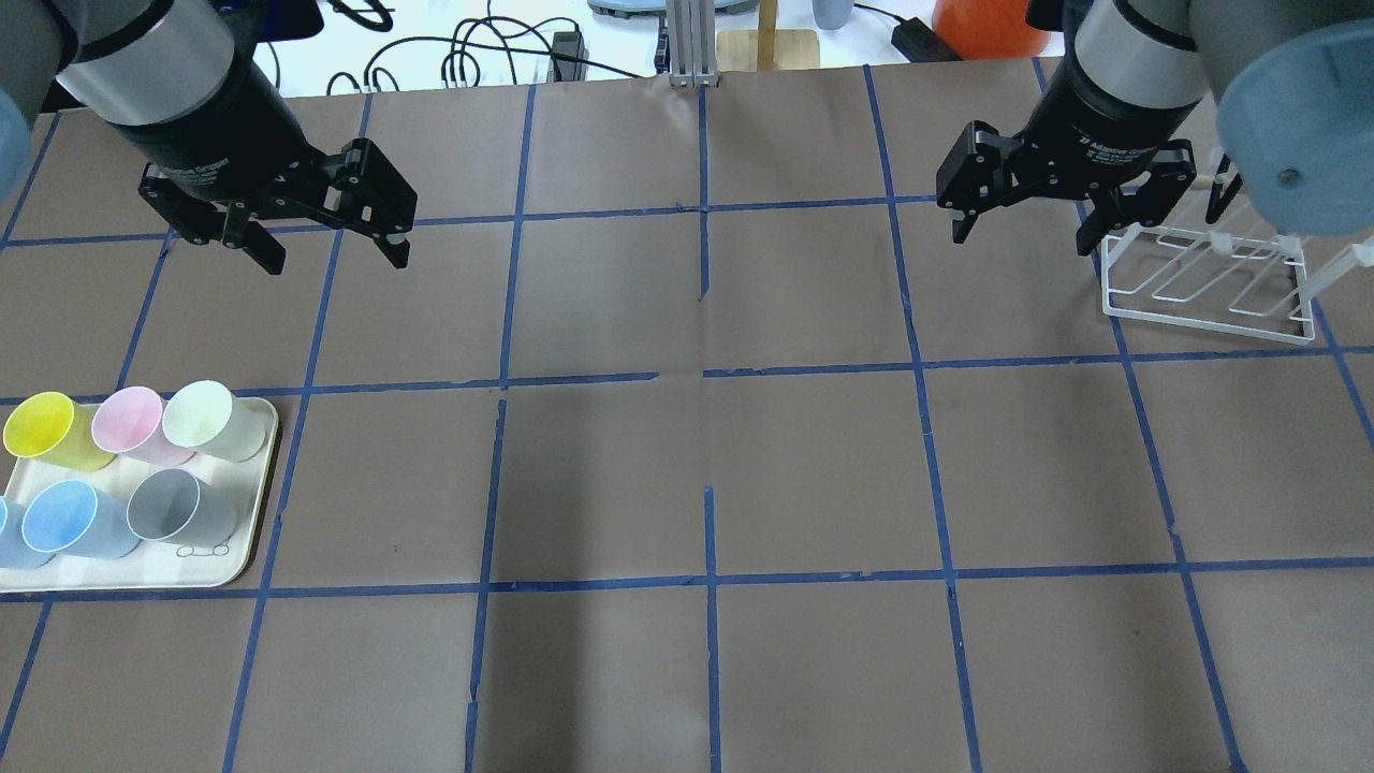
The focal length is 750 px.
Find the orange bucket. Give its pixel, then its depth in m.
(974, 29), 1.102 m
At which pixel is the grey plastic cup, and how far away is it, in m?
(171, 505), 0.811 m
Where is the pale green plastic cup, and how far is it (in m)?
(203, 416), 0.848 m
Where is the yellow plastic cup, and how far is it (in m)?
(44, 425), 0.848 m
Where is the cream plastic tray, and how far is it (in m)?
(145, 565), 0.829 m
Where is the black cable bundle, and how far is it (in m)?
(560, 42), 1.219 m
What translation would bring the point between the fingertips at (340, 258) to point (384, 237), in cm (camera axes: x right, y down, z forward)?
4.6, -0.7, -3.6
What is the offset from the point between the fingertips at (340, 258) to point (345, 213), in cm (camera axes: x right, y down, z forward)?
3.4, -1.6, -6.8
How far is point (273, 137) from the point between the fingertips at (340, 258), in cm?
13.8
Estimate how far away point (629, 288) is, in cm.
94.1
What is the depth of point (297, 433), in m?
0.879
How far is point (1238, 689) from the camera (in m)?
0.717
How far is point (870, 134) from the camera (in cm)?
101.5
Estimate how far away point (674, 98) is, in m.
1.059
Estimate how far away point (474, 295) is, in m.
0.947
